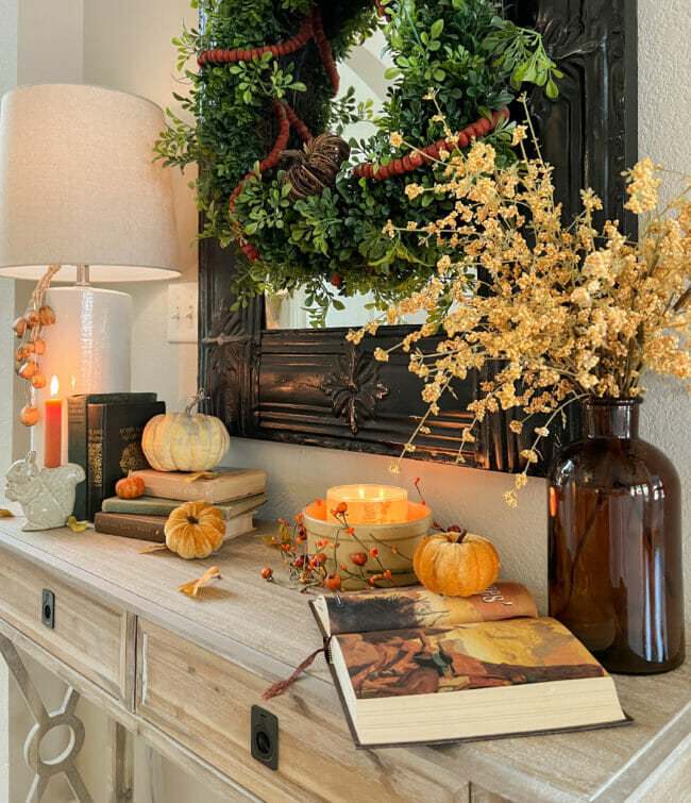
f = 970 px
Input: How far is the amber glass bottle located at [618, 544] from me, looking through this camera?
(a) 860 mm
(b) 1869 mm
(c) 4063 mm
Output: a
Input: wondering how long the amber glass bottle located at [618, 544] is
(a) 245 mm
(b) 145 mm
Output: a
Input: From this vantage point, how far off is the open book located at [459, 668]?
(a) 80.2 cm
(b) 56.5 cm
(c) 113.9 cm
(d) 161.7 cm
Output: a
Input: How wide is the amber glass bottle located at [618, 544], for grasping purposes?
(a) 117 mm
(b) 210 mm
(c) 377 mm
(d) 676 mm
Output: a
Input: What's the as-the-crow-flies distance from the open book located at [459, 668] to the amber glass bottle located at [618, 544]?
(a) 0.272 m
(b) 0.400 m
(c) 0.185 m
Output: c
